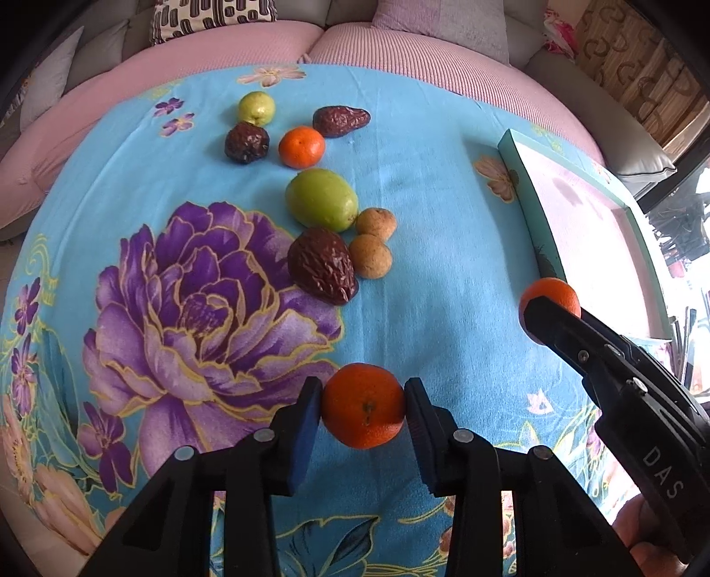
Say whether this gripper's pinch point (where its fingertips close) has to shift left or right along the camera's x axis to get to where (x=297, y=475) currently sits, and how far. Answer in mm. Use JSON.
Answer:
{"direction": "left", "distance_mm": 19}

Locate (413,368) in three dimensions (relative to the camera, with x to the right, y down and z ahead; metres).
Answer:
(0.031, 0.032, 0.152)

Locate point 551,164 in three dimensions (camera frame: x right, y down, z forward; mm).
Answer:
(248, -192, 248)

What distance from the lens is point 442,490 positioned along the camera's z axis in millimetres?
65

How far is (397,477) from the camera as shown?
0.127 meters

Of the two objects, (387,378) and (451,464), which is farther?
(387,378)

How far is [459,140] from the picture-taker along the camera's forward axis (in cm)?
23.8

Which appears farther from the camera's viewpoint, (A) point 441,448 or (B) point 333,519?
(B) point 333,519

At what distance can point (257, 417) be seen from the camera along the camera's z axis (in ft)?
0.420

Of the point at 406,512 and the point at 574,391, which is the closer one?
the point at 406,512

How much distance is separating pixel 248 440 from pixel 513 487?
8.6cm

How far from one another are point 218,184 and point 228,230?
0.049 meters

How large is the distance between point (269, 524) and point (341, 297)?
113mm

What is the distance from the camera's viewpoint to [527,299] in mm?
117

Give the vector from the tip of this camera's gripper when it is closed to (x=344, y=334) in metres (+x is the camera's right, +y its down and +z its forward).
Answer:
(-0.009, -0.022, 0.022)

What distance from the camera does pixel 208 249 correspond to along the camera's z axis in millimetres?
152

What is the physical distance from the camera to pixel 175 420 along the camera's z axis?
4.57 inches

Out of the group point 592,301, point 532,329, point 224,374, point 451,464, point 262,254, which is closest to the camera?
point 451,464

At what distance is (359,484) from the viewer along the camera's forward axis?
12.5 cm

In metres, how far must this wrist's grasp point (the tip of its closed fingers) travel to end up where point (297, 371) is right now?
0.035

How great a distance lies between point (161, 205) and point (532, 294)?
0.252 m

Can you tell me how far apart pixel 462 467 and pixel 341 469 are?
0.080 metres

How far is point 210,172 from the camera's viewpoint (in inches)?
6.80

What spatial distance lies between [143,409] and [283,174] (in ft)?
0.619

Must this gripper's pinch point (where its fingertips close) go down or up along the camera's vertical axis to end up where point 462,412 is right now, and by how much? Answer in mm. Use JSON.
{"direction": "down", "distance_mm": 24}

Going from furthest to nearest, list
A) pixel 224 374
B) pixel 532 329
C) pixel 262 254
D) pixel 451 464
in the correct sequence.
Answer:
pixel 262 254 > pixel 224 374 > pixel 532 329 > pixel 451 464

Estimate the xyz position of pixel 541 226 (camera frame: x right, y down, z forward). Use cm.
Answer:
(15.3, -7.3, 18.4)
